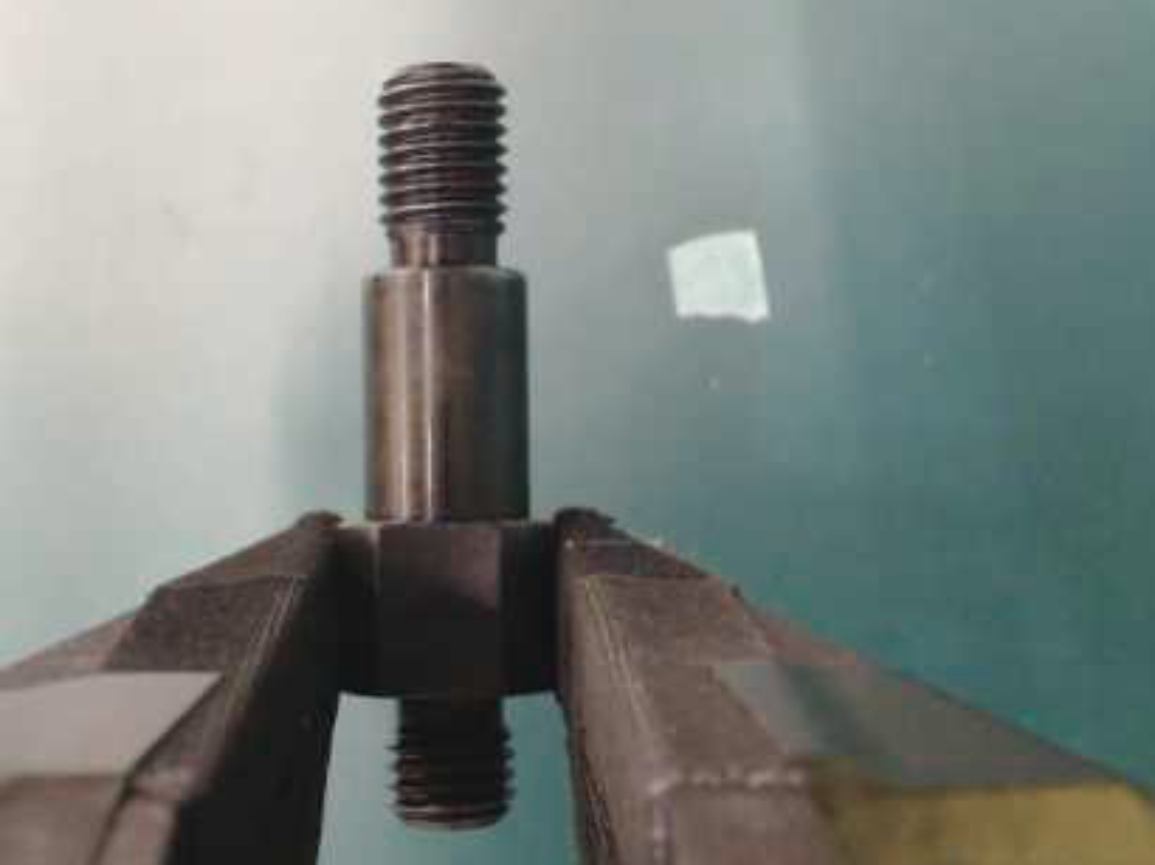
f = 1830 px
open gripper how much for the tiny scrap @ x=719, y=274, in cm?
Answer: Just about 1.3 centimeters.
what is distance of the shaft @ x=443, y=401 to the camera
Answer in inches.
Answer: 6.0 inches, roughly.
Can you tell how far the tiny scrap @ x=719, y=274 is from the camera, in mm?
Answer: Close to 253 millimeters.
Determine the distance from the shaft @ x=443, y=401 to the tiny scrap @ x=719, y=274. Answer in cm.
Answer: It comes to 10.9 centimeters.
